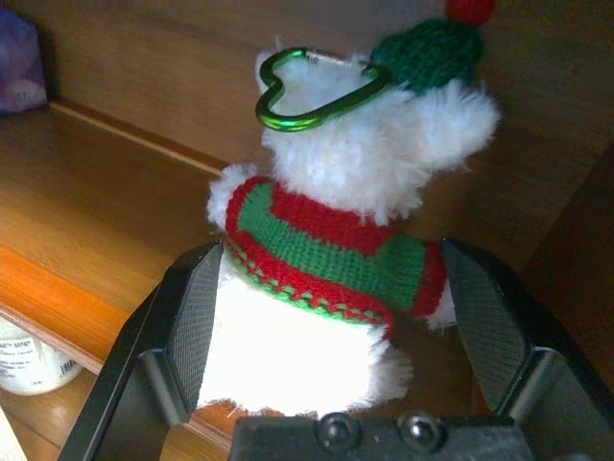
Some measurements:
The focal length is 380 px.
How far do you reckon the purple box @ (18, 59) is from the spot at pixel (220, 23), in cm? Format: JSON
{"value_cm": 17.0}

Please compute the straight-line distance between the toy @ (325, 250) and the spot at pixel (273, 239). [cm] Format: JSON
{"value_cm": 2.0}

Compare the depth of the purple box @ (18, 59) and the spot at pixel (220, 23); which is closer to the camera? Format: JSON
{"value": "spot at pixel (220, 23)"}

